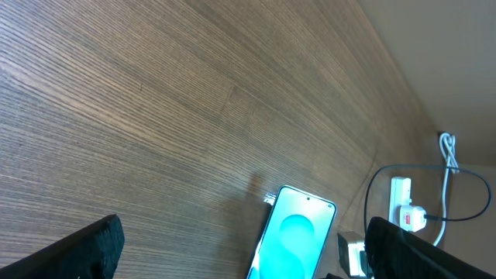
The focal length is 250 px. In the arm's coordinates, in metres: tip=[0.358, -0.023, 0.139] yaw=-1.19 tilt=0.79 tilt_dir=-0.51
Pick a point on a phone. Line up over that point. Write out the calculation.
Phone: at (290, 247)
Going straight down, the gripper lands at: (135, 179)
Offset right in the image ≈ 0.148 m
Offset up in the image ≈ -0.082 m
Image right, in the arm's axes = (cos(yaw), sin(yaw)) = (cos(-1.19), sin(-1.19)) = (0.372, -0.928)
Image up, in the arm's axes = (-sin(yaw), cos(yaw)) = (0.928, 0.372)
Move = offset right * image right + offset up * image up = 0.148 * (0.372, -0.928) + (-0.082) * (0.928, 0.372) = (-0.021, -0.168) m
New position = tip + move = (0.358, -0.023) + (-0.021, -0.168) = (0.337, -0.191) m
Length of the move = sqrt((-0.021)^2 + (-0.168)^2) = 0.169 m
Already lined up (within 0.02 m)? 0.169 >= 0.02, so no
